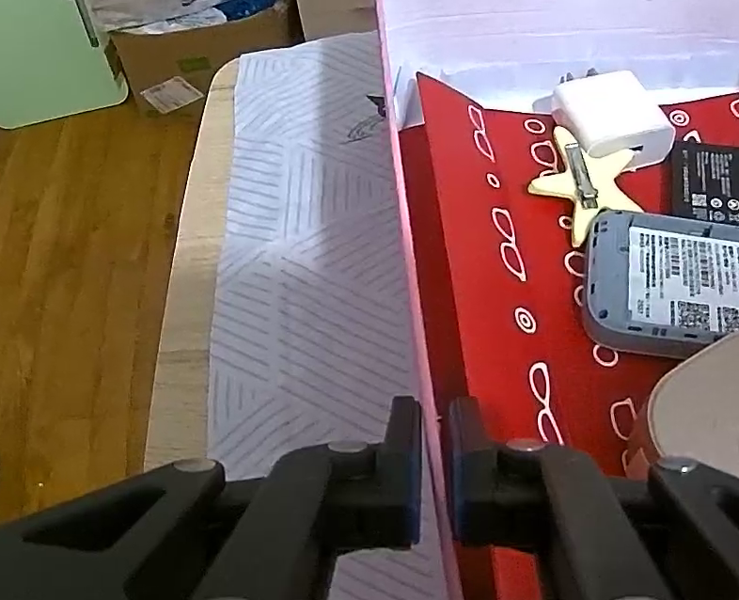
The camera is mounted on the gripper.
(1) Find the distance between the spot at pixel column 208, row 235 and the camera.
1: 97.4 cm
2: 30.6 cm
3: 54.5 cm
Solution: 2
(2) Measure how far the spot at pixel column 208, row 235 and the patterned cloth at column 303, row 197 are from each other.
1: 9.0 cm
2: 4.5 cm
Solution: 2
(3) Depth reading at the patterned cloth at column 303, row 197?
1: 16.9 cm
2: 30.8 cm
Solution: 2
